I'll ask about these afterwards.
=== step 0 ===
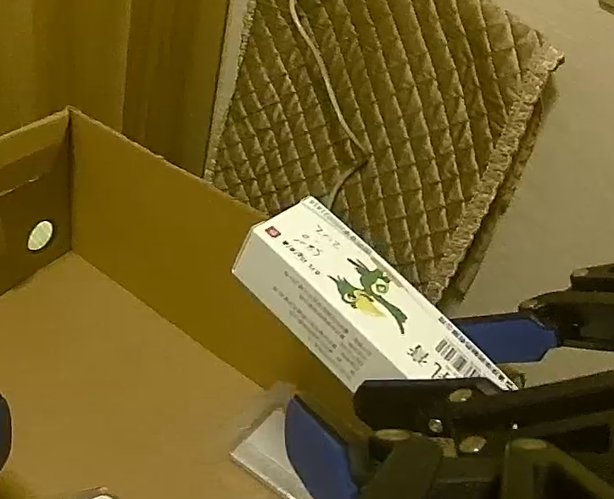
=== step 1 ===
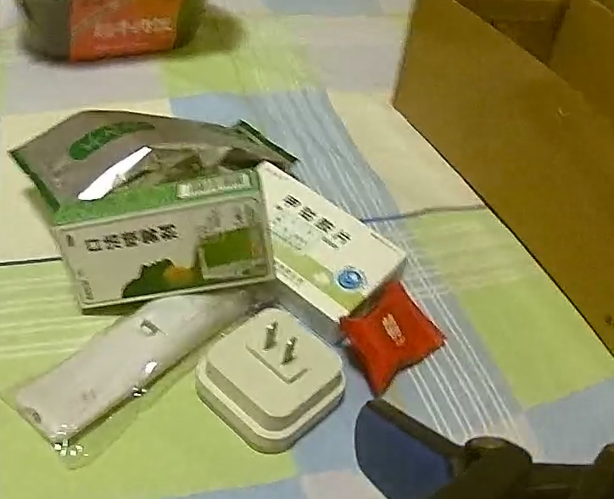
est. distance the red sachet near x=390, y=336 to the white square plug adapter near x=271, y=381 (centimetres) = 7.9
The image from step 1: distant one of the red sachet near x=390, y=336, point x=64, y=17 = point x=64, y=17
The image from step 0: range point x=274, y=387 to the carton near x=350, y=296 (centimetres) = 19.8
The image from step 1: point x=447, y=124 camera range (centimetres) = 50.9
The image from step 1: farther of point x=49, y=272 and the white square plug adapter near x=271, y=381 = point x=49, y=272
